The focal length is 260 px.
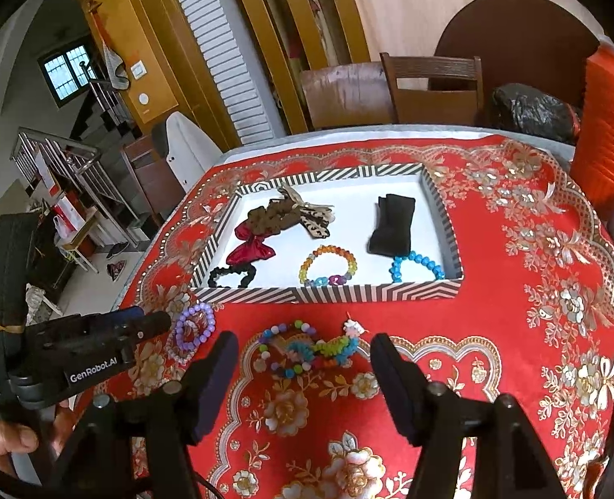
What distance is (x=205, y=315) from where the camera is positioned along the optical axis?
31.9 cm

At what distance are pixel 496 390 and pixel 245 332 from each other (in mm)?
285

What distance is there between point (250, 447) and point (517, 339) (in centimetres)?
29.7

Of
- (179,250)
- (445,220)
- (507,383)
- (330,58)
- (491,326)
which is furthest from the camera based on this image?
(330,58)

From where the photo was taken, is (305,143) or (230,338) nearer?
(230,338)

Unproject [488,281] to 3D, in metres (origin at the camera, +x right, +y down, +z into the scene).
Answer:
(0.214, 0.033, 0.246)

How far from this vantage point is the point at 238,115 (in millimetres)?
1111

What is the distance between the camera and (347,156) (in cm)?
50.9

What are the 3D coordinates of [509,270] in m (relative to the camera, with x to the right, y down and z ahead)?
(0.252, 0.020, 0.245)

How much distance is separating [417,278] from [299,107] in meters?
1.034

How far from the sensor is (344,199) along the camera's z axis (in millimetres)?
404

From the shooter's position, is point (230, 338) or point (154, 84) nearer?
point (230, 338)

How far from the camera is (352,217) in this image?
0.372 m

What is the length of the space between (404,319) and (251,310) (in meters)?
0.182

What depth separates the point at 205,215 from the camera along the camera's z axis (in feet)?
1.636

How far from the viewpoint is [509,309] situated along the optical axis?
215 mm

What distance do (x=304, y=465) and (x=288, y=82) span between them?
1213 mm

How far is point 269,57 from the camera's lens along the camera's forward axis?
0.866 m

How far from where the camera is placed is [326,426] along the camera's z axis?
19.4 centimetres

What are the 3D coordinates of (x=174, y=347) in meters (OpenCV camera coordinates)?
(-0.179, 0.129, 0.295)

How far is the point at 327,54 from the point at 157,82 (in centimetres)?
78.5

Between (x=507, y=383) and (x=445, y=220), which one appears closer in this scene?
(x=507, y=383)

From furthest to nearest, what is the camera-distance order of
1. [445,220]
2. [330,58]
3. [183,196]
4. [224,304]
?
[183,196], [330,58], [224,304], [445,220]
